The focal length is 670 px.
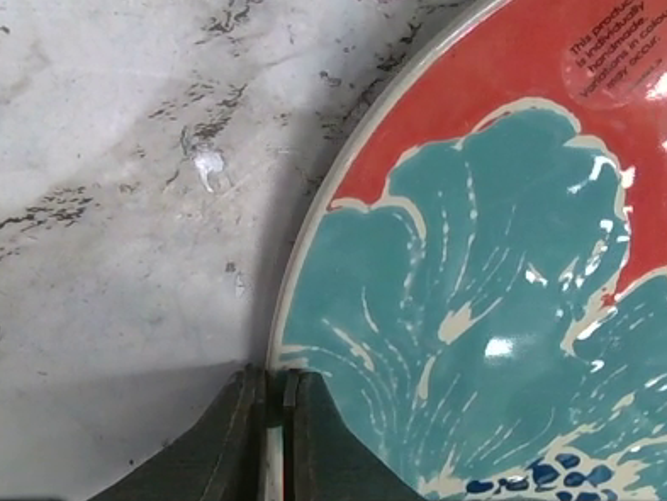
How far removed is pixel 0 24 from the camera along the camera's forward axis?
0.106m

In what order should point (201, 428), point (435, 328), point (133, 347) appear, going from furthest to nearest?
point (435, 328) → point (133, 347) → point (201, 428)

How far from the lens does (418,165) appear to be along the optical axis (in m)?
0.141

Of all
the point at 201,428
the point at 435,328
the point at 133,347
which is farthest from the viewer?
the point at 435,328

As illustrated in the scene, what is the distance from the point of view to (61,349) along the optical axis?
0.416 feet

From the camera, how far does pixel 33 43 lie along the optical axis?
0.109m

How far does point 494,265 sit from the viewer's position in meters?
0.154

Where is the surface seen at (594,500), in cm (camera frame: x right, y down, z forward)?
(7.3, 7.0, 18.2)

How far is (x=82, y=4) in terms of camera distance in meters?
0.111

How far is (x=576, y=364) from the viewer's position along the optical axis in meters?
0.166

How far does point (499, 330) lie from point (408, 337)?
23 millimetres

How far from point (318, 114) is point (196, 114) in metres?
0.026

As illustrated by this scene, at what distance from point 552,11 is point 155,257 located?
92 mm

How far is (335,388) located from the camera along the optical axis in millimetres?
153

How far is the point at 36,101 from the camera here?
112mm

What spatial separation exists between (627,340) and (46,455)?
13.8 centimetres

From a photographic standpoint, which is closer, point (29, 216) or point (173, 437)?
point (29, 216)

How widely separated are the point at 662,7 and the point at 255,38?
3.27 inches

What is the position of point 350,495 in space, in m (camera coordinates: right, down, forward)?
(0.002, 0.029, 0.078)

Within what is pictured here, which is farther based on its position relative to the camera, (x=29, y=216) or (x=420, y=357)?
(x=420, y=357)

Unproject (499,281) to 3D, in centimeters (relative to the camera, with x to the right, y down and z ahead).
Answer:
(3.9, 0.7, 15.6)

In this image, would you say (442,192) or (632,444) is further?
(632,444)

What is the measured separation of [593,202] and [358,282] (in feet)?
0.185
